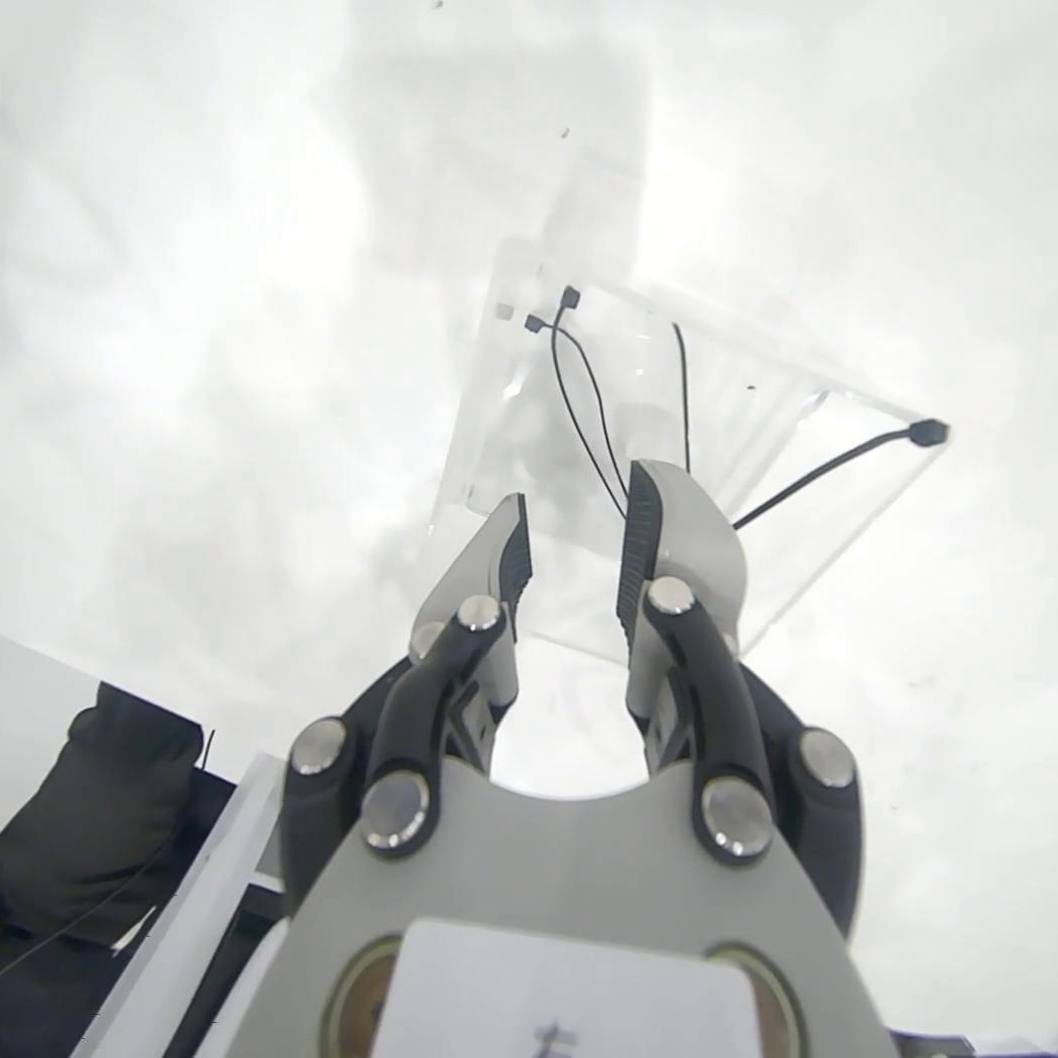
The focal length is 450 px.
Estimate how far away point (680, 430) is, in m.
0.138
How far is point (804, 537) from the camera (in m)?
0.153
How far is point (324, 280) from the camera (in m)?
0.124
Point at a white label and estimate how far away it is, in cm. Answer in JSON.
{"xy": [471, 990], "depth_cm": 4.2}
